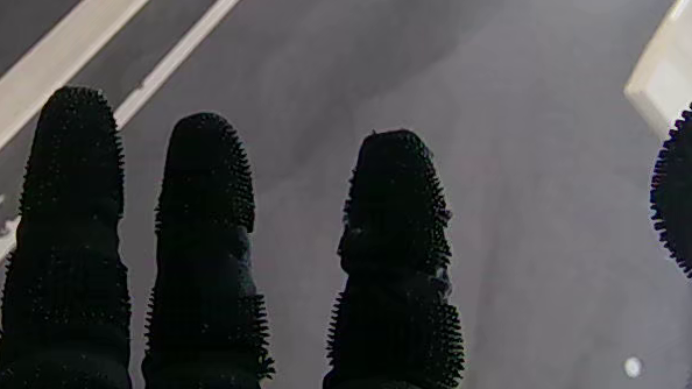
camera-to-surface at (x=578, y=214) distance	81.4 centimetres
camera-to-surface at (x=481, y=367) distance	71.9 centimetres
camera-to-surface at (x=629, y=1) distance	89.6 centimetres
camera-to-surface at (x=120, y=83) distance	51.9 centimetres
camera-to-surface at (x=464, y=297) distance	71.5 centimetres
